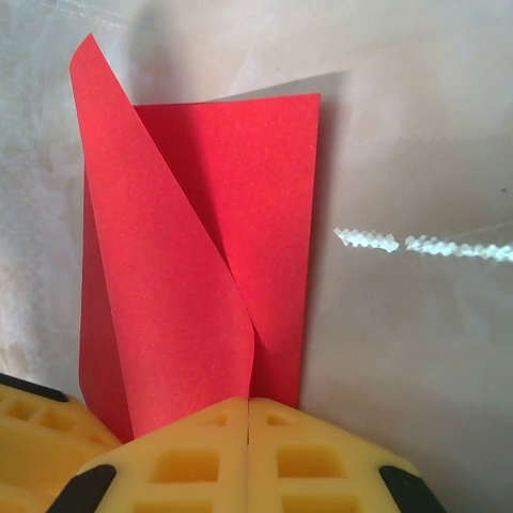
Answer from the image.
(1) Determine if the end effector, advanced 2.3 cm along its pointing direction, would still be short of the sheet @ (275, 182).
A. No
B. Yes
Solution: A
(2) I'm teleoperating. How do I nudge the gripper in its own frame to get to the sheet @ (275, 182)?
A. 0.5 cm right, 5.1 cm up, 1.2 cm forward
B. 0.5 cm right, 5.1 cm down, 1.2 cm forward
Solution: A
